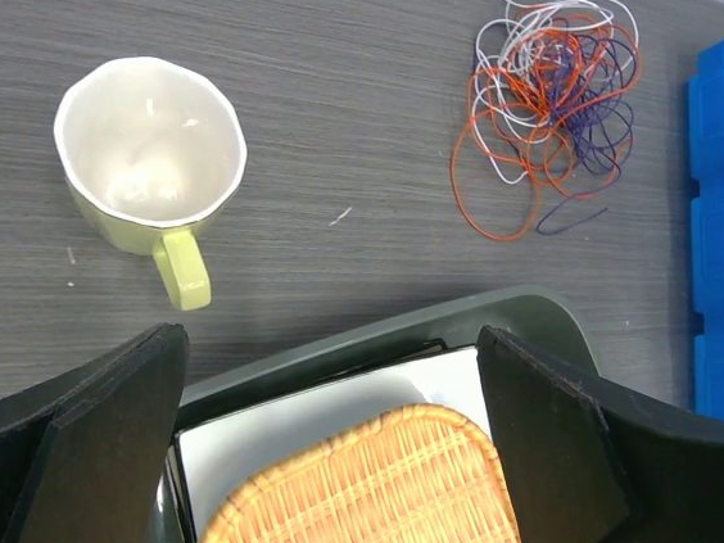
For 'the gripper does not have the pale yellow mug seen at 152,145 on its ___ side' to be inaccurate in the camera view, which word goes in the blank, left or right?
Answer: Left
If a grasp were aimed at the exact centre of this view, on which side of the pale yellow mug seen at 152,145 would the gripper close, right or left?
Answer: Right
